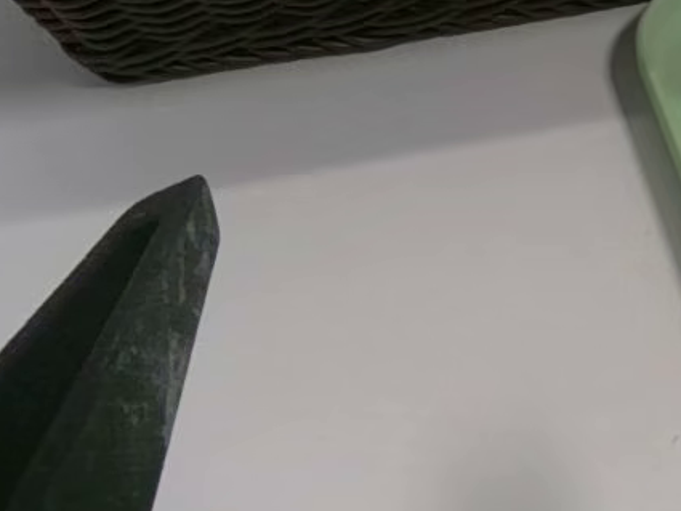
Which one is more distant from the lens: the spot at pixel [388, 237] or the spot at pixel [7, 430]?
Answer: the spot at pixel [388, 237]
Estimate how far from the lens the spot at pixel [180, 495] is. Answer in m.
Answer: 0.255 meters
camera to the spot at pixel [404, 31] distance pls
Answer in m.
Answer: 0.330 meters
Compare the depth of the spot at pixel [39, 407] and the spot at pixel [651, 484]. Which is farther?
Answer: the spot at pixel [651, 484]
